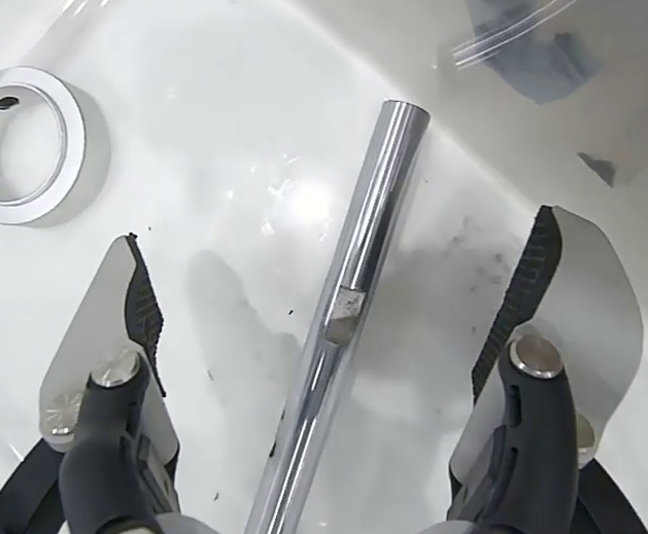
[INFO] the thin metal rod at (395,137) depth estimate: 14.1cm
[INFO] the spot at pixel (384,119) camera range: 14.2cm
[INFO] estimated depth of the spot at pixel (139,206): 15.8cm
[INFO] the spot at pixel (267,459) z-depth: 15.2cm
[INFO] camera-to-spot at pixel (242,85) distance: 15.0cm
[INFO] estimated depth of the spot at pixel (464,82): 11.5cm
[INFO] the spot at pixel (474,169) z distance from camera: 13.8cm
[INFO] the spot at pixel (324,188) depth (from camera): 14.6cm
